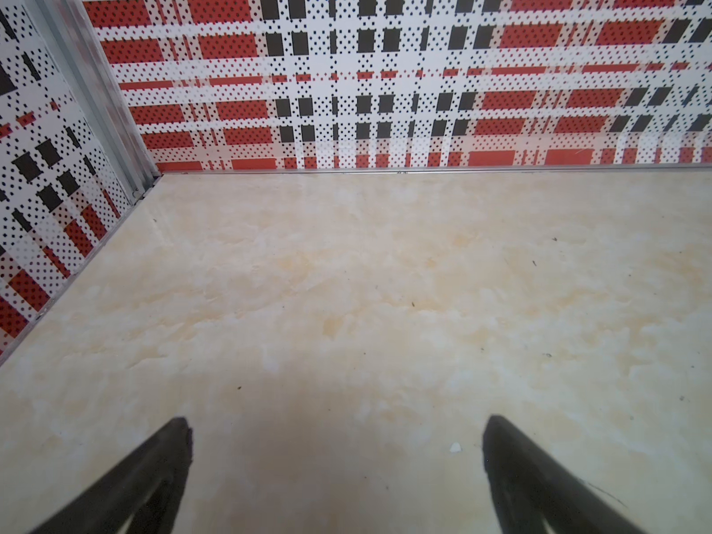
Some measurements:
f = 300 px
Prompt: If you measured from the camera, would point x=512, y=26 or point x=17, y=470 be closer?
Response: point x=17, y=470

Prompt: Find the depth of point x=395, y=366. Report lengths in inches. Digits only.
Response: 8.7

Prompt: the depth at point x=611, y=348? Report lengths in inches. Digits only.
Response: 9.3

Prompt: Estimate the distance from the camera to point x=142, y=181. Report lengths in inches. Digits only.
Response: 16.3

